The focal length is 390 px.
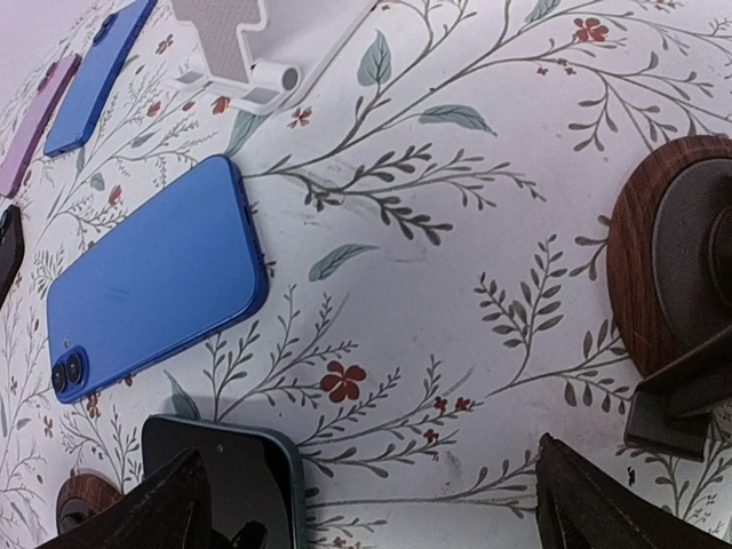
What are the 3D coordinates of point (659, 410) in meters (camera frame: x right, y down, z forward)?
(0.070, 0.033, 0.071)

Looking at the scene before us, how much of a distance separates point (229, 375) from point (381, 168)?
91mm

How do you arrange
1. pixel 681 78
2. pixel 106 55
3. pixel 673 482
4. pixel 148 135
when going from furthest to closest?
pixel 106 55 → pixel 148 135 → pixel 681 78 → pixel 673 482

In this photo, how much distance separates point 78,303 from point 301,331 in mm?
129

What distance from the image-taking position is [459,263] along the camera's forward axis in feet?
0.38

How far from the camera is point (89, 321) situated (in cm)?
15.4

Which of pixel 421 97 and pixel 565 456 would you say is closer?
pixel 565 456

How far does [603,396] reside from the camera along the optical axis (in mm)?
94

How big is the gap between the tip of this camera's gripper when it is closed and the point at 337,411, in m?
0.03

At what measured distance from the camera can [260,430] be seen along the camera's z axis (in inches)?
4.44

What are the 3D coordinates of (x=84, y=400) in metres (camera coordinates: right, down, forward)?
(-0.144, 0.066, 0.155)

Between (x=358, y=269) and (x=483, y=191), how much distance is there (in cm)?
4.7

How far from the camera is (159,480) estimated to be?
73 mm

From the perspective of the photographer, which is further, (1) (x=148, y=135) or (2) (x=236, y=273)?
(1) (x=148, y=135)

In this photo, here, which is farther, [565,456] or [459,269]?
[459,269]

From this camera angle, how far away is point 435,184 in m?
0.12

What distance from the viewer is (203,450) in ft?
0.38

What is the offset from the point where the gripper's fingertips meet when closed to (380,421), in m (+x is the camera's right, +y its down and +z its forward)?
(0.002, -0.007, 0.018)

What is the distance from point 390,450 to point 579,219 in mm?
90

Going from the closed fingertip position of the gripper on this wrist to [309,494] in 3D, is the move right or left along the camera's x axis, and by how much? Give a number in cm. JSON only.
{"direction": "left", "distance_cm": 2.0}

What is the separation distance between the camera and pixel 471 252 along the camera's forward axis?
11.5 cm

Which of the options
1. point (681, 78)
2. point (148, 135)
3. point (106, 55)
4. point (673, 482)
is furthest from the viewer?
point (106, 55)

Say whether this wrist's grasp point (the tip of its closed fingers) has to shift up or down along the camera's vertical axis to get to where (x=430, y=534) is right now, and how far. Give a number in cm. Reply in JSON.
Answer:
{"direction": "down", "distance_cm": 2.7}

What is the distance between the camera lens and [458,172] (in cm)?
12.2

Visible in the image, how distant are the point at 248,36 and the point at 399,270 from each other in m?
0.15

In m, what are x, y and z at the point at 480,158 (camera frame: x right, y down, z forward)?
(0.037, -0.037, 0.121)
